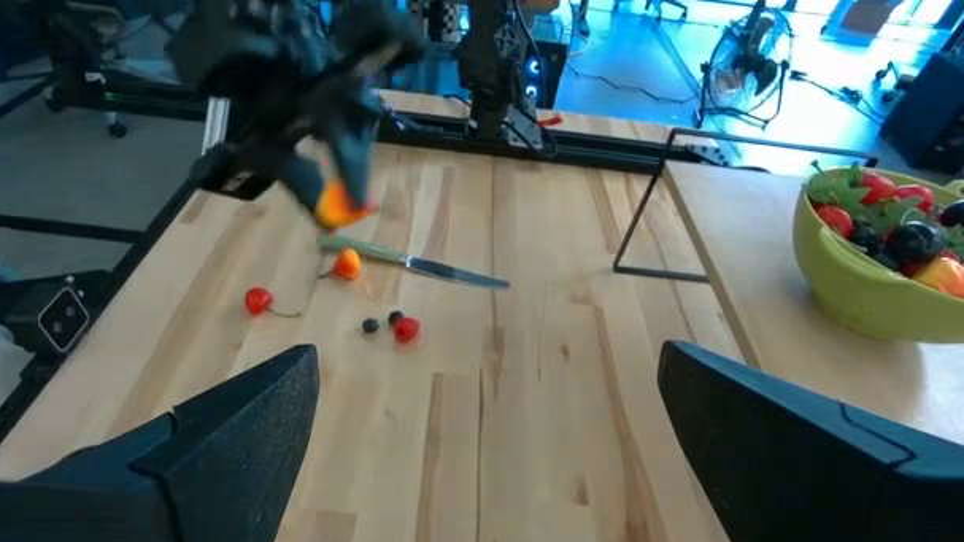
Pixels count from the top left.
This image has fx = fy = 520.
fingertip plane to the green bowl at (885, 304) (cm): 18
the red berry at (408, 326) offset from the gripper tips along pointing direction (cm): 35
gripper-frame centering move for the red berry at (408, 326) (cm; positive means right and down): -5, 15
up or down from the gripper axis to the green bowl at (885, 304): down
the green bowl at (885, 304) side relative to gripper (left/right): right
